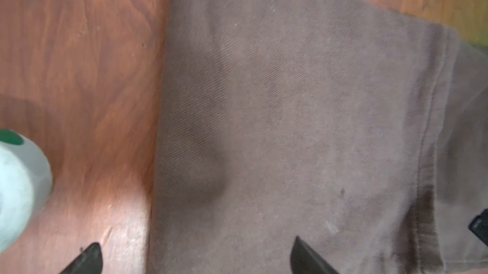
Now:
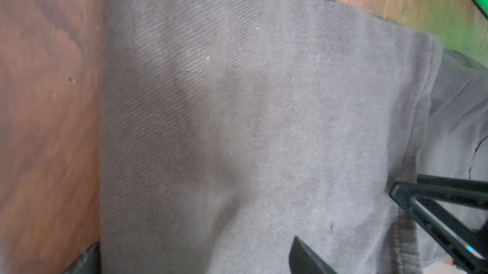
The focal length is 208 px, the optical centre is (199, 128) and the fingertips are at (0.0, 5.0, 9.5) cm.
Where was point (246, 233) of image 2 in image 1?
[260, 176]
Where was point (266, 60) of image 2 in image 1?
[281, 36]
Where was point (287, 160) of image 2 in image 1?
[298, 121]
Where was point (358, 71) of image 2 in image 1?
[367, 54]
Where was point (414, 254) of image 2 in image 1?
[431, 235]
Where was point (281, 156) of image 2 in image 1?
[293, 116]
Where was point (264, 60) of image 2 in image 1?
[280, 36]
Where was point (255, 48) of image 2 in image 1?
[271, 25]
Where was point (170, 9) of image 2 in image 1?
out of view
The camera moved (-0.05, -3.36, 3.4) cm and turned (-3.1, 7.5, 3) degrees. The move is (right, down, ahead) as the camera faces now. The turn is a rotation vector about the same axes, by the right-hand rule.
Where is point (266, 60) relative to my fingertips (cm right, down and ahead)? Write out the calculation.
Same point in image 1: (281, 36)
Lens distortion: small, but non-square pixels can throw off triangulation
Depth ≈ 11.4 cm
Right of the camera ≈ 3.7 cm
Down from the camera ≈ -3.5 cm
Offset = (right, down, depth) - fingertips = (3.7, -3.5, 11.4) - (0.0, 5.0, 9.5) = (3.7, -8.5, 1.9) cm
Would closing now pinch that exact spot? no
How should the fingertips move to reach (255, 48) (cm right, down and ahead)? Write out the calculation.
Same point in image 1: (271, 25)
Lens distortion: small, but non-square pixels can throw off triangulation
Depth ≈ 10.8 cm
Right of the camera ≈ 2.9 cm
Down from the camera ≈ -3.9 cm
Offset = (right, down, depth) - fingertips = (2.9, -3.9, 10.8) - (0.0, 5.0, 9.5) = (2.9, -8.9, 1.3) cm
Would closing now pinch that exact spot? no
